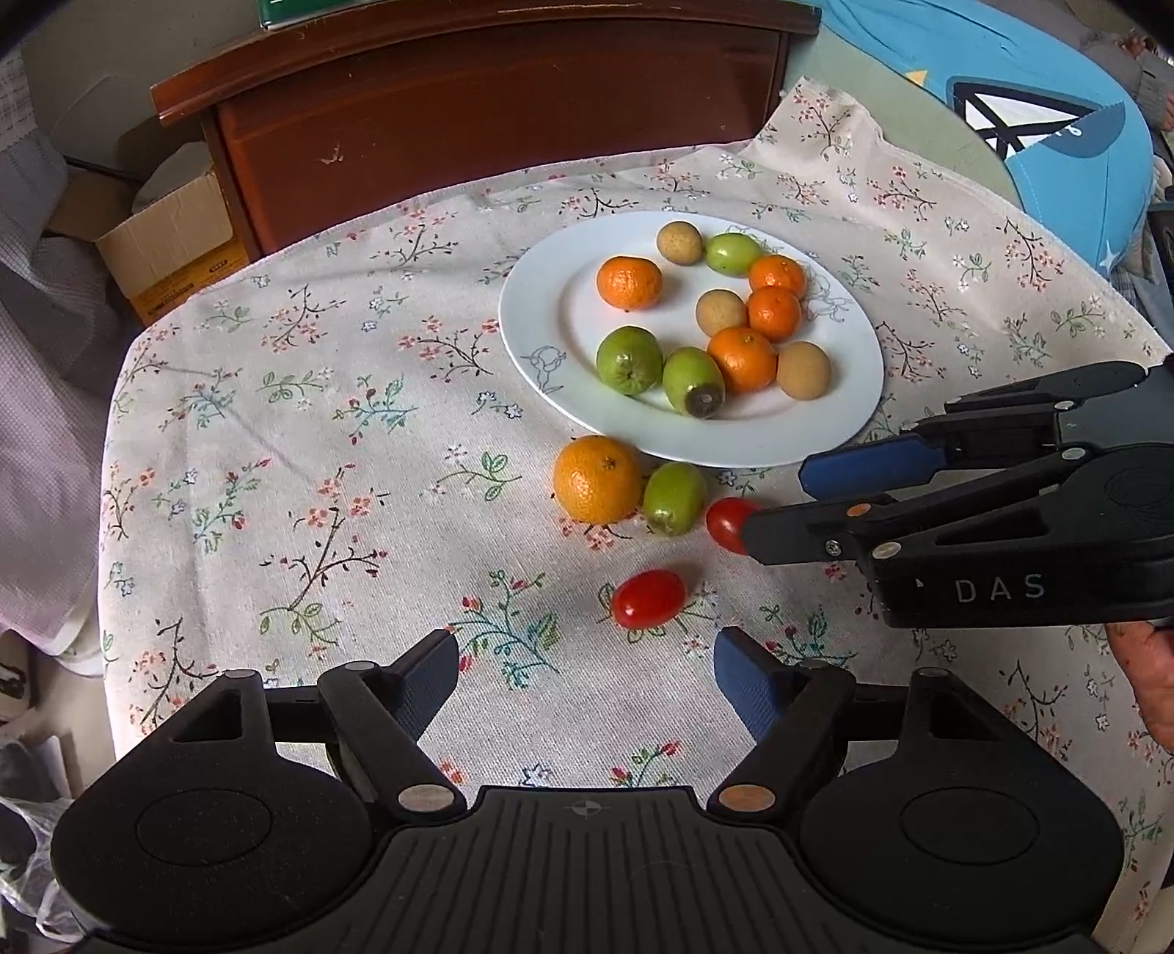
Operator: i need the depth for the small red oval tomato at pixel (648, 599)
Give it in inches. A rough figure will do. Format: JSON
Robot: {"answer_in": 7}
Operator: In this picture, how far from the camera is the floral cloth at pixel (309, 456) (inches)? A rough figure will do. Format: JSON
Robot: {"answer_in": 9}
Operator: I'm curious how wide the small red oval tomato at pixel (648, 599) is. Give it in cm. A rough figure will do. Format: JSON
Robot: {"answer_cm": 2}
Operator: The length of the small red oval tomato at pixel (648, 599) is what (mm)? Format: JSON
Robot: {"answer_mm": 28}
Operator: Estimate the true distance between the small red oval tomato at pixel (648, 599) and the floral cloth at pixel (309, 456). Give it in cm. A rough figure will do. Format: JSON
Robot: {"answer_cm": 17}
